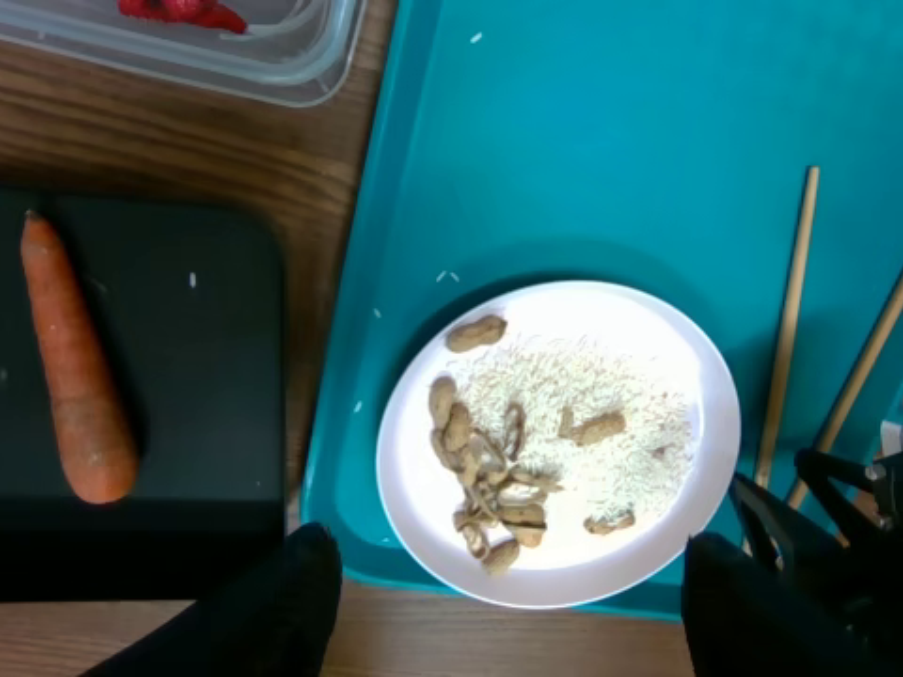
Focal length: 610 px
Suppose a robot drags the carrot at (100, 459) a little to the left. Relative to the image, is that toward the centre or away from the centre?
away from the centre

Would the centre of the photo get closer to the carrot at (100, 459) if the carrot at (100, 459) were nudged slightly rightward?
yes

